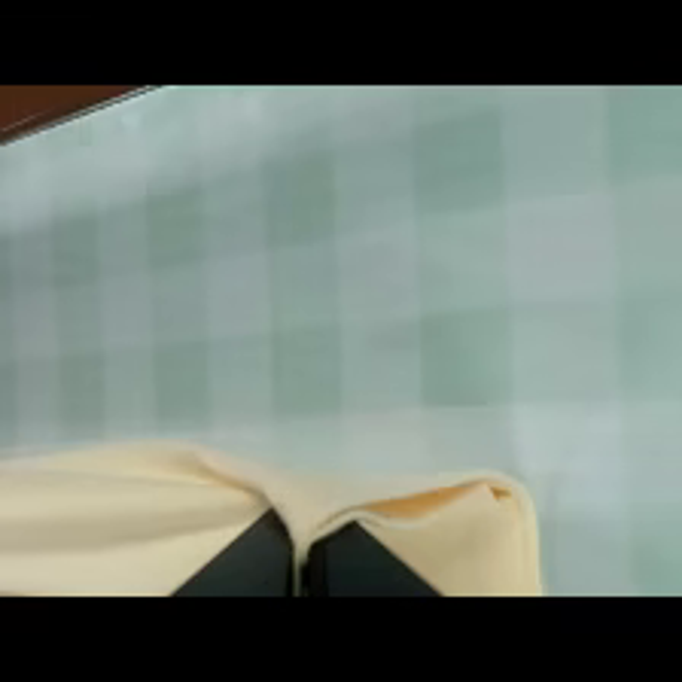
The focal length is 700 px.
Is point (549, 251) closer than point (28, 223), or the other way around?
point (549, 251)

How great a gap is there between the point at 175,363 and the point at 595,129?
0.230 meters

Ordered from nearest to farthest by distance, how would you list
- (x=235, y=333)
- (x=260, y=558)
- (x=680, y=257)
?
(x=260, y=558) → (x=680, y=257) → (x=235, y=333)

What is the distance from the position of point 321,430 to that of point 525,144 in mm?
154

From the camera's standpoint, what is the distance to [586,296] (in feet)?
0.903

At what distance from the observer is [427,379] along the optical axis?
0.307 metres

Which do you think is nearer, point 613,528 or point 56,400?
point 613,528

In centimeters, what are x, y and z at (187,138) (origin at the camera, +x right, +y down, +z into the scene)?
(-5.9, -13.0, 37.7)

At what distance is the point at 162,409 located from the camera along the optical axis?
384 mm

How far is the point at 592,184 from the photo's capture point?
0.901 ft

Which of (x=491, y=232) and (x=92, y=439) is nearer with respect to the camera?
(x=491, y=232)

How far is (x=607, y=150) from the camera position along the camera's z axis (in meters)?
0.272

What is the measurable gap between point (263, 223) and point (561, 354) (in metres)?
0.158

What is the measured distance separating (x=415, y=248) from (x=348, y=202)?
0.041 m

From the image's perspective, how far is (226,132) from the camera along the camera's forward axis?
0.364m

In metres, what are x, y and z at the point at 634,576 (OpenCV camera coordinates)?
(0.128, 0.075, 0.266)

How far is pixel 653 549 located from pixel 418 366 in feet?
0.379

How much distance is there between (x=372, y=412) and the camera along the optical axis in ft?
1.051

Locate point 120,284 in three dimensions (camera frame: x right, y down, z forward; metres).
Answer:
(-0.101, -0.054, 0.402)

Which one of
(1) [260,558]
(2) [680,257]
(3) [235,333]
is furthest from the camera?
(3) [235,333]

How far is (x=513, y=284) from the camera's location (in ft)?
0.950

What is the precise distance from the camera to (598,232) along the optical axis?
273 mm

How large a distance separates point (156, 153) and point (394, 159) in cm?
14.3
